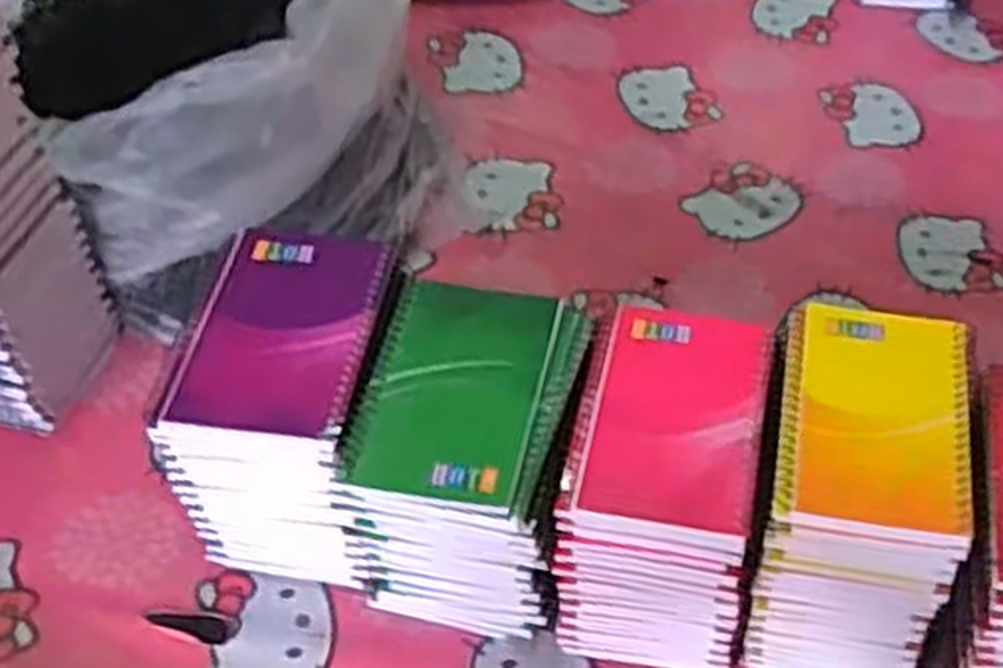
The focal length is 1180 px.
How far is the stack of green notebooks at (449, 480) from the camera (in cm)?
62.0
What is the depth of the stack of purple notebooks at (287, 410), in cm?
63.0
